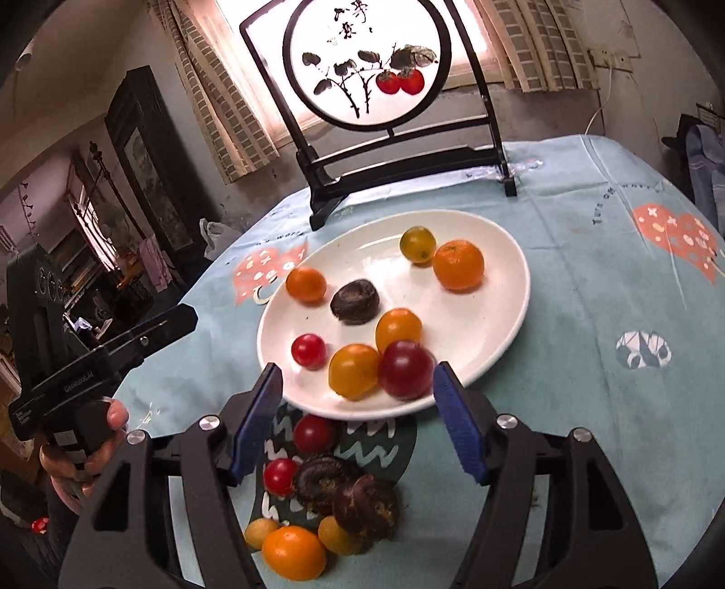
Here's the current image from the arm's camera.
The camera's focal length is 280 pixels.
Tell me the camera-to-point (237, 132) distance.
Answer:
100.9 centimetres
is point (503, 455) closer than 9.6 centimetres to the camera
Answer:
yes
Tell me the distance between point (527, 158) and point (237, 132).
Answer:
115.8 centimetres
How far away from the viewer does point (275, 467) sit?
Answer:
15.8 centimetres
